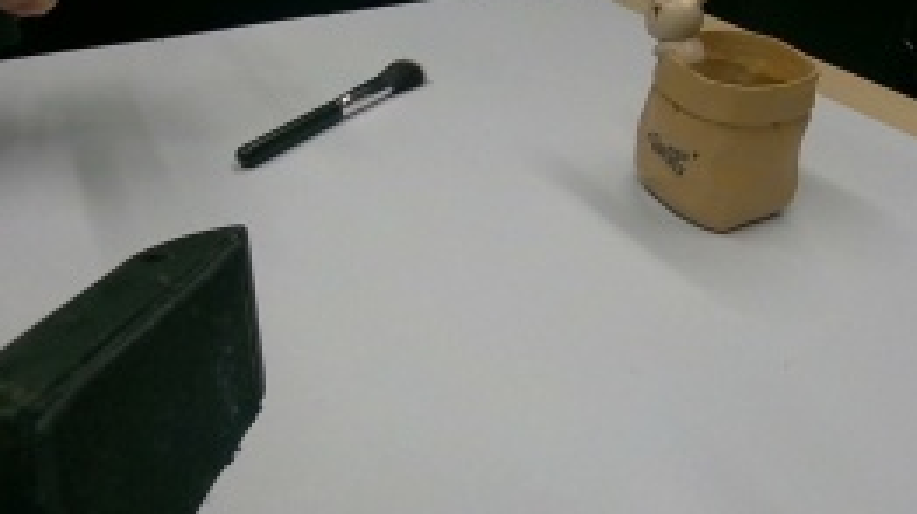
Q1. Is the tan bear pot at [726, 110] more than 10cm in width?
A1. No.

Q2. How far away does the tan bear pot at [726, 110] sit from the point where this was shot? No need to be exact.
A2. Somewhere near 33cm.

